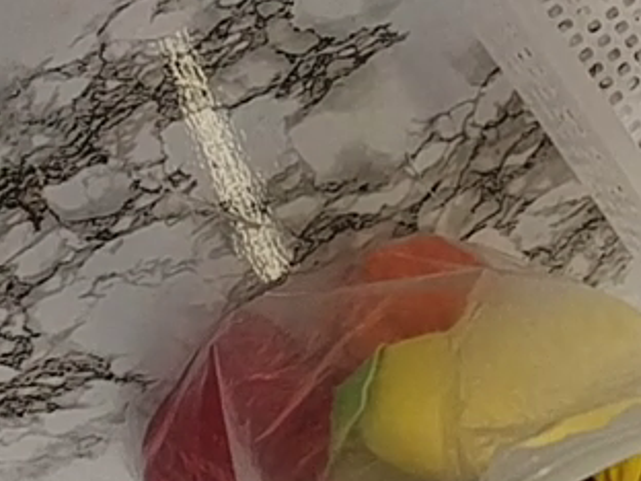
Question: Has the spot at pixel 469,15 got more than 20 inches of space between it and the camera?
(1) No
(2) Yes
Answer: (1) No

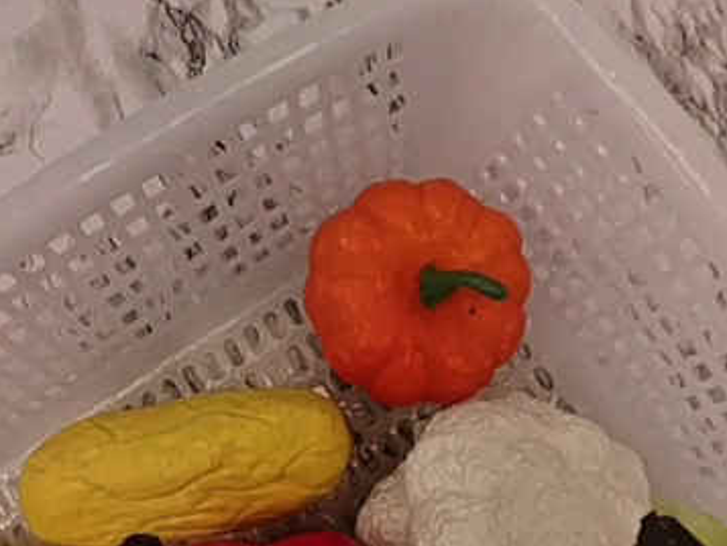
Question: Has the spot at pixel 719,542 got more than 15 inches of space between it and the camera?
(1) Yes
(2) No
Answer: (2) No

